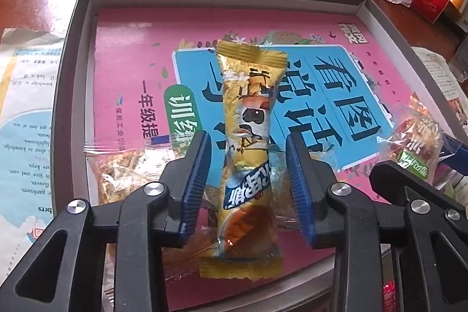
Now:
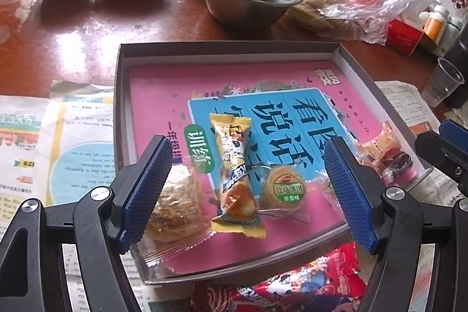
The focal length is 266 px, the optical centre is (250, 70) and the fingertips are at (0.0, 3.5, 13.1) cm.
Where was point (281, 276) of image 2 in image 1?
out of view
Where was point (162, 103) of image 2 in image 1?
[137, 55]
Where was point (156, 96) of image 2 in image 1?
[131, 44]
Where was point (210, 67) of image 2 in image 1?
[206, 10]
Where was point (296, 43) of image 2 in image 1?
out of view
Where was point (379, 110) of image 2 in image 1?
[414, 79]
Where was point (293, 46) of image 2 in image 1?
out of view
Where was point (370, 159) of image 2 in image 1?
[406, 140]
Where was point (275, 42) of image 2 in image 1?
out of view
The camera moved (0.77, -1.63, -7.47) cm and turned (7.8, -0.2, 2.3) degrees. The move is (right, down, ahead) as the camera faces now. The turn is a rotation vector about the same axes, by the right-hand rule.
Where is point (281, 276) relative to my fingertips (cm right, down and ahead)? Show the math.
In image 1: out of view, so can't triangulate
Depth ≈ 12.8 cm
Right of the camera ≈ 1.9 cm
Down from the camera ≈ 12.8 cm
From the fingertips = (right, down, depth) - fingertips = (1.9, 12.8, 12.8) - (0.0, 3.5, 13.1) = (1.9, 9.3, -0.3) cm
Between the fingers? no
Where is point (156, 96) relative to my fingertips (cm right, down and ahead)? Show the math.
In image 1: (131, 44)
Lens distortion: too large to triangulate
Depth ≈ 25.2 cm
Right of the camera ≈ -9.4 cm
Down from the camera ≈ 2.5 cm
From the fingertips = (right, down, depth) - fingertips = (-9.4, 2.5, 25.2) - (0.0, 3.5, 13.1) = (-9.4, -1.0, 12.1) cm
Between the fingers? no
